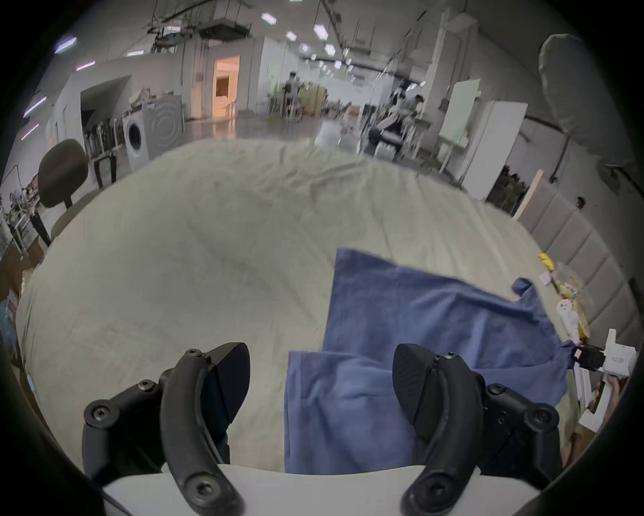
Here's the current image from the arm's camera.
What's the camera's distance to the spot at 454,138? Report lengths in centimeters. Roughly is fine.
About 253 cm from the camera.
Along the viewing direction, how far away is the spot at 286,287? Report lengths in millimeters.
I'd estimate 233 mm.
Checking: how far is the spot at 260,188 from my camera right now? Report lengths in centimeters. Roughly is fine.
It's 39 cm away.
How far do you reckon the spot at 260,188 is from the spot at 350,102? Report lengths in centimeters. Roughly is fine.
About 692 cm.
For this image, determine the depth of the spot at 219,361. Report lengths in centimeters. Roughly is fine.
The camera is 7 cm from the spot at 219,361.
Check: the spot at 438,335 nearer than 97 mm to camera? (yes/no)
No.
